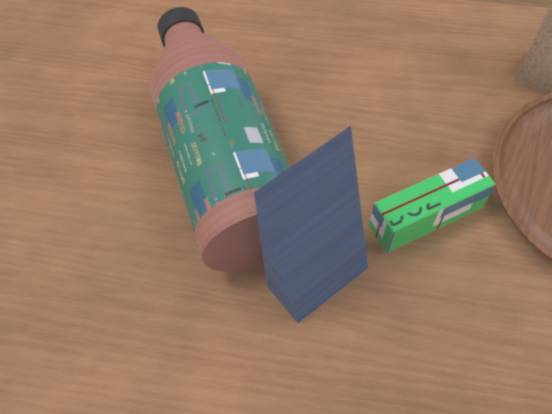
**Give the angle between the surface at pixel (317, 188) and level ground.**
roughly 76 deg

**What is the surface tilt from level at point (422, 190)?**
roughly 0 deg

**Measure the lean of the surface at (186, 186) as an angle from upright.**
roughly 27 deg

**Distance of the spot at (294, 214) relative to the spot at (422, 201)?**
roughly 9.5 centimeters

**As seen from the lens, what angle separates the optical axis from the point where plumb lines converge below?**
roughly 29 deg

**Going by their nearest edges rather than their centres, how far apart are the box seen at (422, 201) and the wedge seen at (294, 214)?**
roughly 1.4 centimeters

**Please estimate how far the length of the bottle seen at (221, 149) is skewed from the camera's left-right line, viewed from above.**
roughly 71 deg

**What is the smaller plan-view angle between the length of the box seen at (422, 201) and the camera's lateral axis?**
roughly 25 deg

